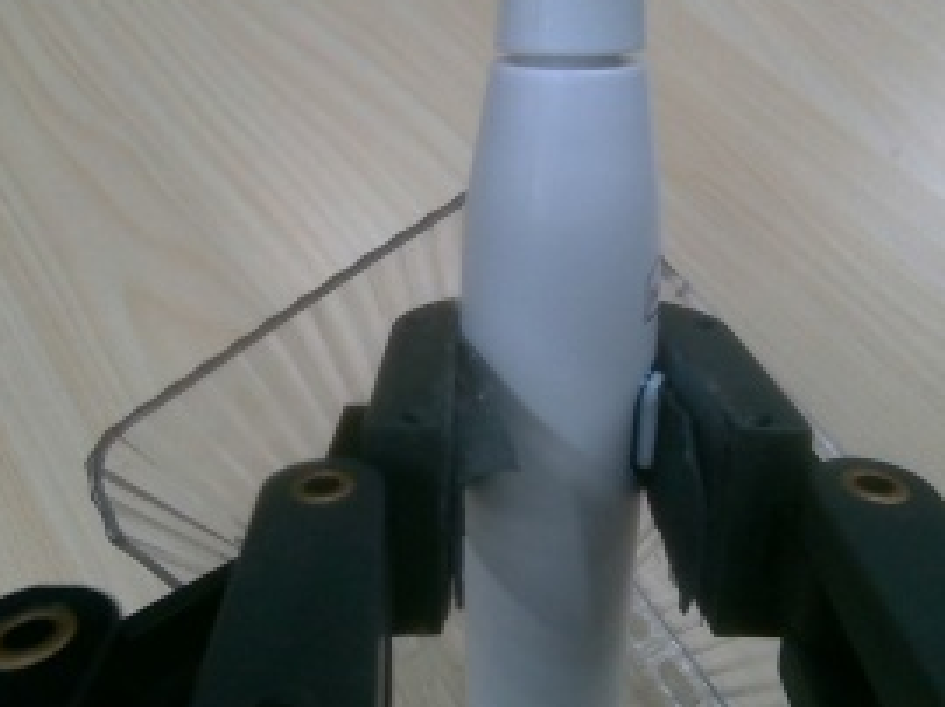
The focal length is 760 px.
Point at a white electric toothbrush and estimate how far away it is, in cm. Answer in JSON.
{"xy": [561, 194], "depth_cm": 8.1}
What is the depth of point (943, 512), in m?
0.066
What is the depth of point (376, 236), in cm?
25.9
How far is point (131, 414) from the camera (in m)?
0.229
